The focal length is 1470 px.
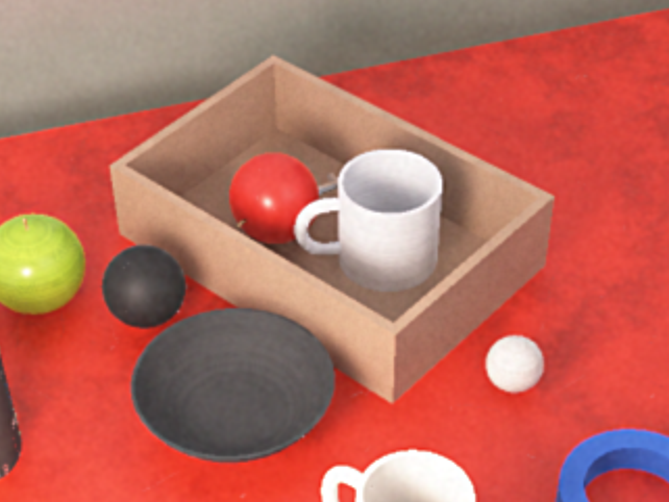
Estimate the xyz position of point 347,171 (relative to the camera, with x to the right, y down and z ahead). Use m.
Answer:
(0.010, -0.063, 1.192)

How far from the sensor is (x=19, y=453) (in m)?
1.07

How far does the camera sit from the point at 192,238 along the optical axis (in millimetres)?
1184

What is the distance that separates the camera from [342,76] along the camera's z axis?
1.43 m

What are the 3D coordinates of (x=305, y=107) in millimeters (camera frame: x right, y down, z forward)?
(-26, -127, 1317)

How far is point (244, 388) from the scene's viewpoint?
112.4 cm

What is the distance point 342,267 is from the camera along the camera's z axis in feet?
4.00

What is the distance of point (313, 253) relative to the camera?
120.5cm

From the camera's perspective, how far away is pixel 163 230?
3.964 feet

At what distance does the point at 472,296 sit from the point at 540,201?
9.9 cm

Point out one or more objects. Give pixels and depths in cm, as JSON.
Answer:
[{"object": "bowl", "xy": [232, 384], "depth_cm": 112.7}, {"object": "mug", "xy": [380, 238], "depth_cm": 116.4}, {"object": "ball", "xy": [142, 286], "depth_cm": 113.2}]

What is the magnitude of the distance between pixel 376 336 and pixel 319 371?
0.05 metres

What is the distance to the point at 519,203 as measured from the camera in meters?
1.20
